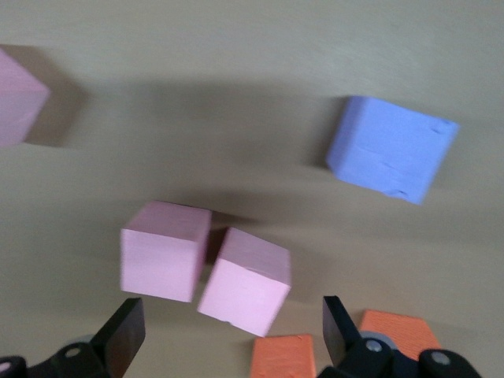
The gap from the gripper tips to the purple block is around 8.7 centimeters.
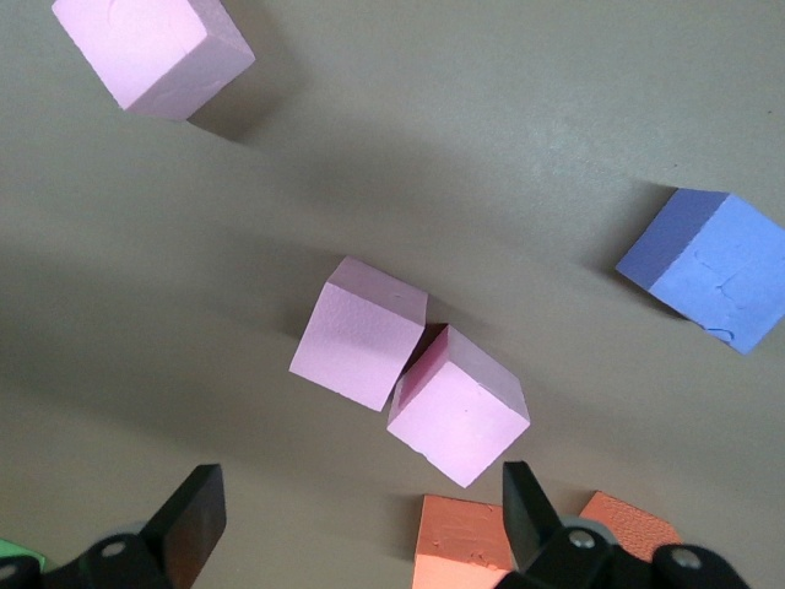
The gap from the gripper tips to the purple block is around 19.4 centimeters.
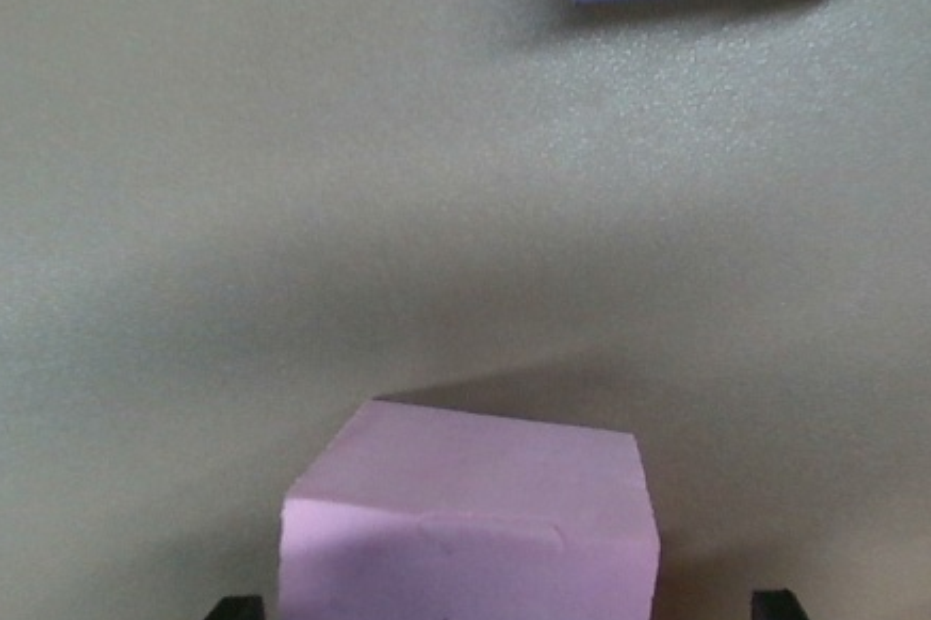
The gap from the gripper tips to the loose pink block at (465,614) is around 3.1 centimeters.
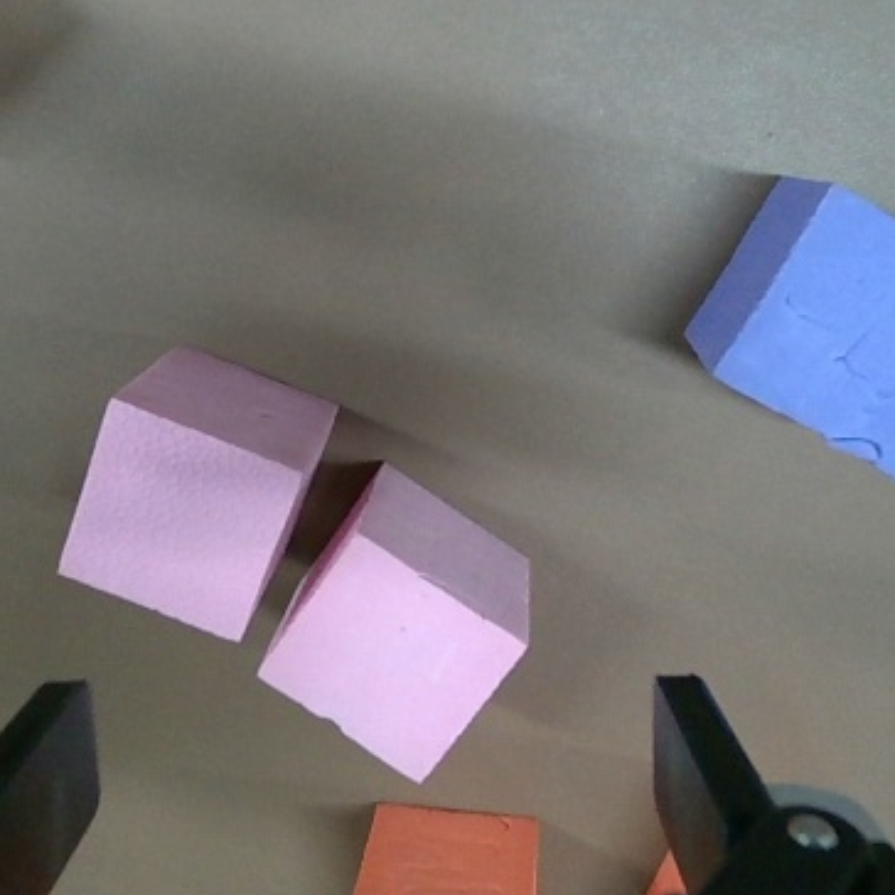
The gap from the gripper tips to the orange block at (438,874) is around 20.7 centimeters.
